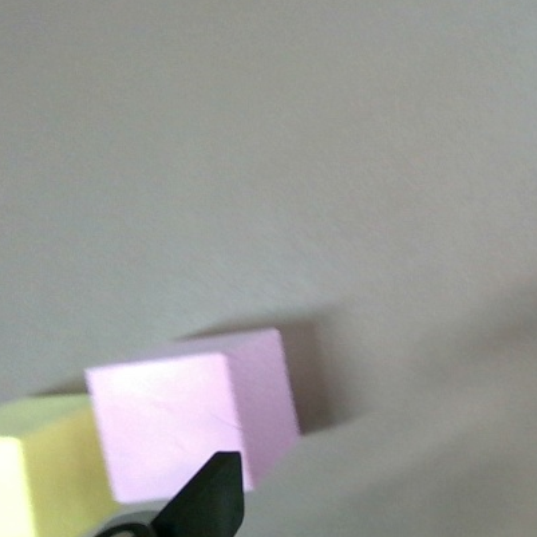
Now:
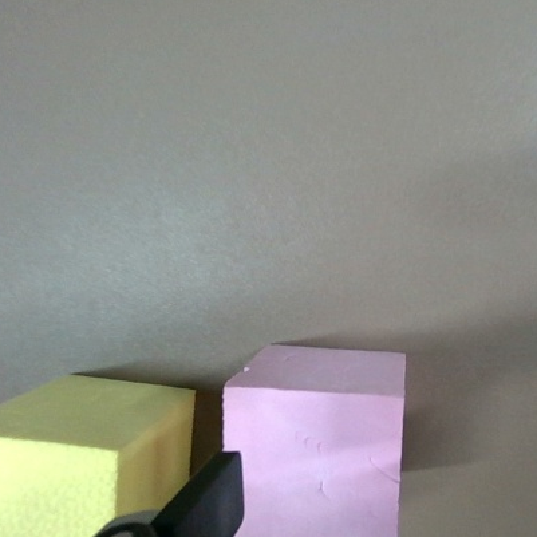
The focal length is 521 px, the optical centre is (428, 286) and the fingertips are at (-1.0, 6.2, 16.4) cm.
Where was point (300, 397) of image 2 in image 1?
[148, 368]
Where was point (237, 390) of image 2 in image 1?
[99, 371]
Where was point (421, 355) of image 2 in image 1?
[296, 328]
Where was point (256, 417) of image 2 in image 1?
[116, 391]
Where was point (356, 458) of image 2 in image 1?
[199, 412]
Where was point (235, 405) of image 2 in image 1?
[99, 384]
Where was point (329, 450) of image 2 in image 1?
[177, 409]
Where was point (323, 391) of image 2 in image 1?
[162, 360]
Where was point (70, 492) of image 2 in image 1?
out of view
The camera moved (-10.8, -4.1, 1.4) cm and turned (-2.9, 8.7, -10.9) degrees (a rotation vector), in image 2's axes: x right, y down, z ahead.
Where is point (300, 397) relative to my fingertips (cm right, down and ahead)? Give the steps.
Match in image 1: (148, 368)
Lens distortion: small
With the camera's turn undone = (148, 368) rotated by (2.9, -8.7, 10.9) degrees = (29, 281)
Shift in x = 29 - 300 = -271 px
Pixels from centre = 29 - 428 = -399 px
Depth = (focal length * move right - pixels from centre * move ahead) / shift = (521 * (-10.8) - (-399) * 1.4) / (-271) = (-5626.8 - (-558.6)) / (-271) = -5068.2 / (-271) = 18.7 cm
Right of the camera = (x - centre x) * depth / focal length = (300 - 428) * 18.7 / 521 = -4.6 cm
Down from the camera = (y - centre y) * depth / focal length = (397 - 286) * 18.7 / 521 = 4.0 cm
Offset = (right, down, depth) - fingertips = (-4.6, 4.0, 18.7) - (-1.0, 6.2, 16.4) = (-3.6, -2.2, 2.3) cm
Would the fingertips close on that exact spot? no
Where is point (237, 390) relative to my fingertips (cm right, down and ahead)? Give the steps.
Match in image 1: (99, 371)
Lens distortion: small
With the camera's turn undone = (99, 371) rotated by (2.9, -8.7, 10.9) degrees = (-32, 274)
Shift in x = -32 - 237 = -269 px
Pixels from centre = -32 - 428 = -460 px
Depth = (focal length * move right - pixels from centre * move ahead) / shift = (521 * (-10.8) - (-460) * 1.4) / (-269) = (-5626.8 - (-644)) / (-269) = -4982.8 / (-269) = 18.5 cm
Right of the camera = (x - centre x) * depth / focal length = (237 - 428) * 18.5 / 521 = -6.8 cm
Down from the camera = (y - centre y) * depth / focal length = (390 - 286) * 18.5 / 521 = 3.7 cm
Offset = (right, down, depth) - fingertips = (-6.8, 3.7, 18.5) - (-1.0, 6.2, 16.4) = (-5.8, -2.5, 2.1) cm
Would the fingertips close on that exact spot? no
